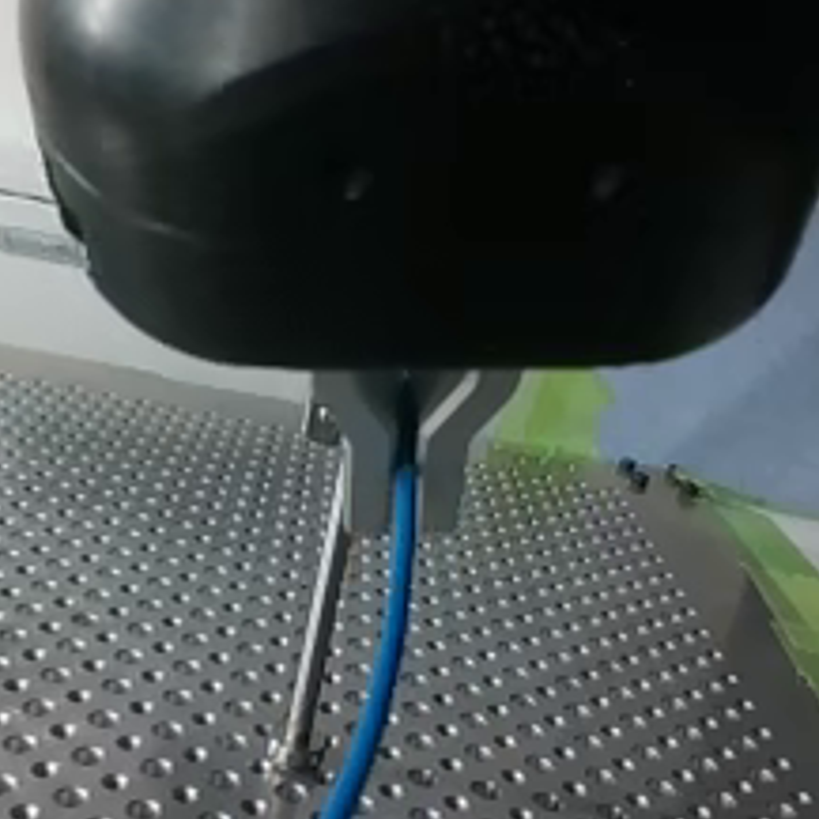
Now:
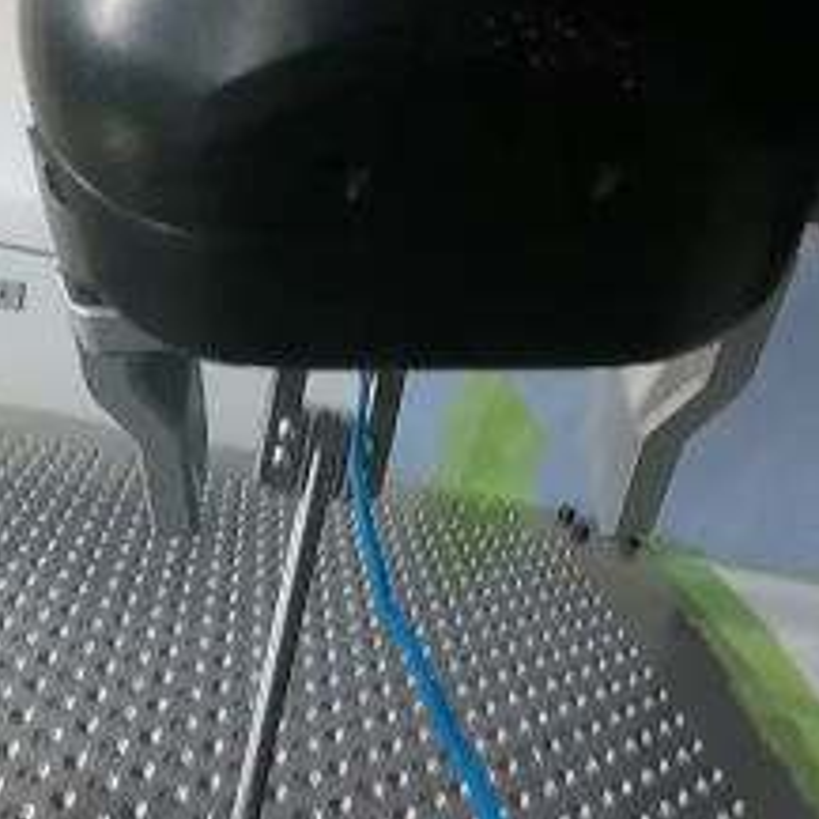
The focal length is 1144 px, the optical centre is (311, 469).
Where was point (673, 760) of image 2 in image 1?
[706, 690]
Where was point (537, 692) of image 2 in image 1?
[581, 627]
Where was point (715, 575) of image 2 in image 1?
[772, 524]
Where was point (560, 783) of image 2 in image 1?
[594, 706]
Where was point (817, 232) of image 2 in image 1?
out of view
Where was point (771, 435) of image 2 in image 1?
out of view
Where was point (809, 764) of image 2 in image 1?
out of view
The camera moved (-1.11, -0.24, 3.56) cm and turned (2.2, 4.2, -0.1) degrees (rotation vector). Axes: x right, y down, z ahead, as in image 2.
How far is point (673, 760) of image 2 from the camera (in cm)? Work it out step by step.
In image 1: (706, 690)
Lens distortion: small
Corrected for the turn = (706, 690) rotated by (-2.2, -4.2, 0.1) degrees = (617, 731)
Shift in x = 617 - 673 = -56 px
Pixels from centre = 617 - 311 = 306 px
Depth = (focal length * move right - pixels from centre * move ahead) / shift = (1144 * (-1.11) - 306 * 3.56) / (-56) = (-1269.84 - 1089.36) / (-56) = -2359.2 / (-56) = 42.1 cm
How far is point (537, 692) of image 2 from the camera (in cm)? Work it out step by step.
In image 1: (581, 627)
Lens distortion: small
Corrected for the turn = (581, 627) rotated by (-2.2, -4.2, 0.1) degrees = (495, 670)
Shift in x = 495 - 537 = -42 px
Pixels from centre = 495 - 311 = 184 px
Depth = (focal length * move right - pixels from centre * move ahead) / shift = (1144 * (-1.11) - 184 * 3.56) / (-42) = (-1269.84 - 655.04) / (-42) = -1924.88 / (-42) = 45.8 cm
